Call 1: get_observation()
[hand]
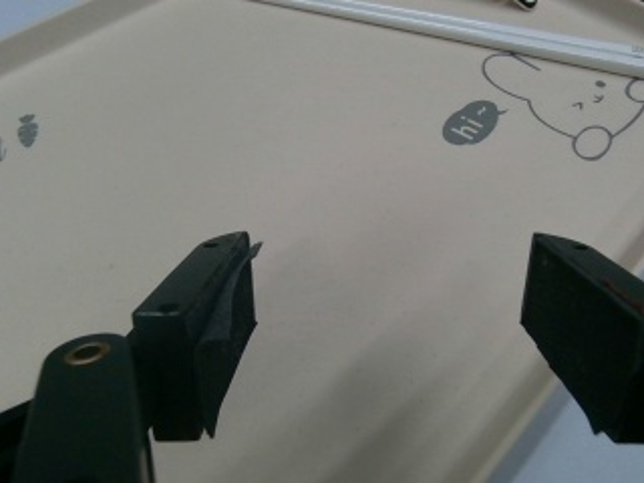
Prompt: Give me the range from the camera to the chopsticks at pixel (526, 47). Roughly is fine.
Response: ~204 millimetres

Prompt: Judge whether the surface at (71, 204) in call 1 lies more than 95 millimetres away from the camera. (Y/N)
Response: Y

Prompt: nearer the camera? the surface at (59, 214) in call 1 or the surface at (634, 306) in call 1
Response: The surface at (634, 306) in call 1

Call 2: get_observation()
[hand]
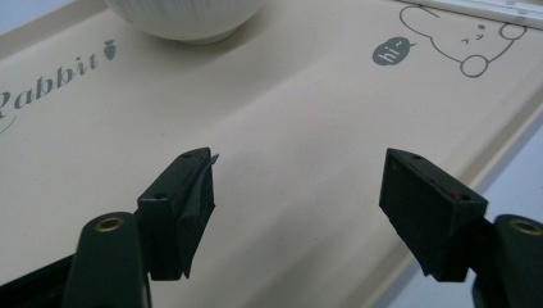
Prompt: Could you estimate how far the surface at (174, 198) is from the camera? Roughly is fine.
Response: ~69 millimetres

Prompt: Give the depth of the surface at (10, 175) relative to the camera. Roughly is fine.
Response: ~152 millimetres

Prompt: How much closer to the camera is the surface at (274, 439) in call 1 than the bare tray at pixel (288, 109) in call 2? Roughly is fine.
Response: 37 millimetres

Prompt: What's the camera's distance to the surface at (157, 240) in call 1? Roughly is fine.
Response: ~165 millimetres

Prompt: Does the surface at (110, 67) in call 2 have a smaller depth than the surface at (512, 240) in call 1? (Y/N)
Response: N

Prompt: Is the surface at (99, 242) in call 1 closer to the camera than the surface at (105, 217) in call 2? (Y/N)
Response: N

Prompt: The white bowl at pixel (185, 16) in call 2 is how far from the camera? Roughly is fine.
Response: ~141 millimetres

